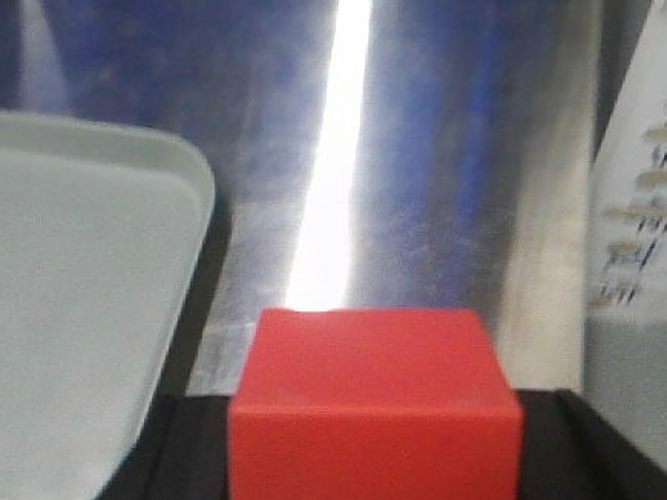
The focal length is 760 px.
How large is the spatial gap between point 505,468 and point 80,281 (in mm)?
232

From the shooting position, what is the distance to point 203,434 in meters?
0.101

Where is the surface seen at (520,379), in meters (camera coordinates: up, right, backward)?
(-0.046, 0.067, -0.268)

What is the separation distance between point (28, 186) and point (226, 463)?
245mm

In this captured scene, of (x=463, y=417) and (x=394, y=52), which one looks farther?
(x=394, y=52)

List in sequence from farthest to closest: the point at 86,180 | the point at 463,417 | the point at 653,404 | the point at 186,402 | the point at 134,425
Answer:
the point at 653,404 → the point at 86,180 → the point at 134,425 → the point at 186,402 → the point at 463,417

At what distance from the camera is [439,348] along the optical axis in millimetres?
104

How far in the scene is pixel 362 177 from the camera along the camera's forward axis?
1.022 feet

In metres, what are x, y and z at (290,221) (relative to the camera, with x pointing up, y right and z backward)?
(0.011, -0.017, -0.303)

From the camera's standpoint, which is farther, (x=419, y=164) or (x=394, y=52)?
(x=394, y=52)

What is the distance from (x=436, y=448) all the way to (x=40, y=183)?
0.261 meters

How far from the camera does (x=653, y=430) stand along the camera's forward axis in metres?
1.057

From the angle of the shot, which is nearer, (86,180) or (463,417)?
(463,417)

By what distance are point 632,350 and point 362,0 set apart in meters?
0.928

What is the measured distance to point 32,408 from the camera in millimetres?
269

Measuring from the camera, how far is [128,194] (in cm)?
30.6

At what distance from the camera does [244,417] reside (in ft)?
0.283

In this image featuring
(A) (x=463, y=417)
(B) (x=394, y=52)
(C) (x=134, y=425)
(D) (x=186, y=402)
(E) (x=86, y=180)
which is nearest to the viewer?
(A) (x=463, y=417)

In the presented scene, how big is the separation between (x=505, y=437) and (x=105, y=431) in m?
0.205

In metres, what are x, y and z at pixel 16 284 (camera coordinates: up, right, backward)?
(-0.013, -0.119, -0.291)

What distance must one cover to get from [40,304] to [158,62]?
0.409 ft

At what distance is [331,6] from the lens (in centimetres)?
35.7

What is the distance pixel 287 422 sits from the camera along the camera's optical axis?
0.284 feet
